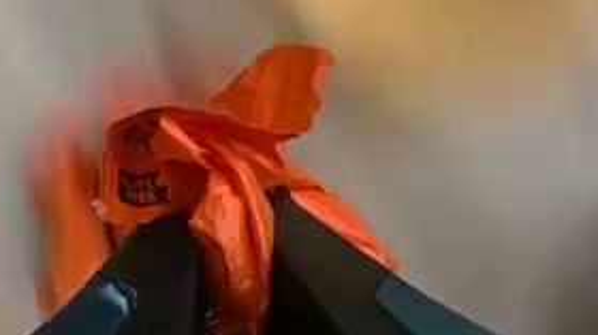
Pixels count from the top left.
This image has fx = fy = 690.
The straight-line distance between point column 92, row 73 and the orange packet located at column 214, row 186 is 17 cm.
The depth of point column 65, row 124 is 24 cm.
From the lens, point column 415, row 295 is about 7 cm away.
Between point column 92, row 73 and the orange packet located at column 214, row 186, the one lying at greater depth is point column 92, row 73.
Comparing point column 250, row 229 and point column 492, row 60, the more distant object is point column 492, row 60.
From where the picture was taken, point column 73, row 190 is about 23 cm away.
